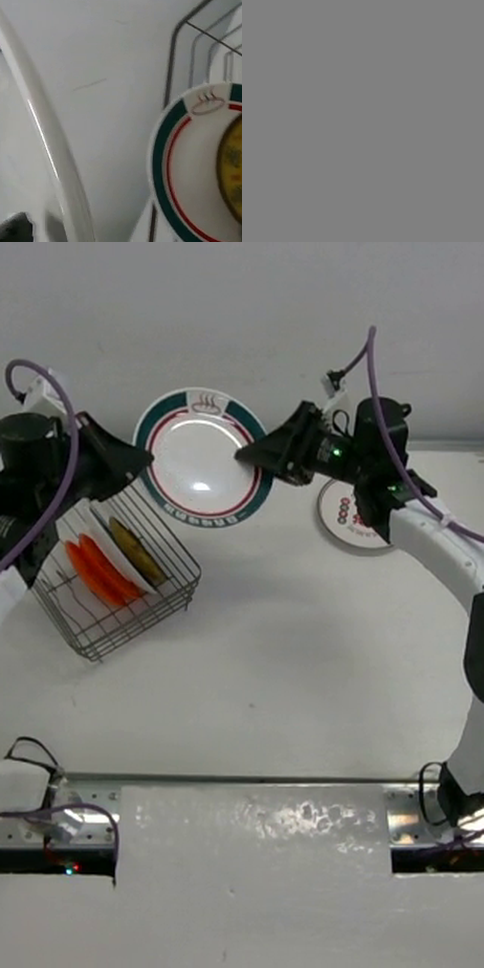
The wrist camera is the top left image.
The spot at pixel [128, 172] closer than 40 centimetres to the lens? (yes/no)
no
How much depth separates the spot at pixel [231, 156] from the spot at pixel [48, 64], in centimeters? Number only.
36.3
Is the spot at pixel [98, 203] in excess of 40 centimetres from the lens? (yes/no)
yes
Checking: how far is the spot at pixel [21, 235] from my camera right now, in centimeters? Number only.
13.0
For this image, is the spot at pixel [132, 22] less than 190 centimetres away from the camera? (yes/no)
yes
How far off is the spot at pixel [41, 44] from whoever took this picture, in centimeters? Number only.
74.6
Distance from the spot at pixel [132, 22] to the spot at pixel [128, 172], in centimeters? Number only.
30.5
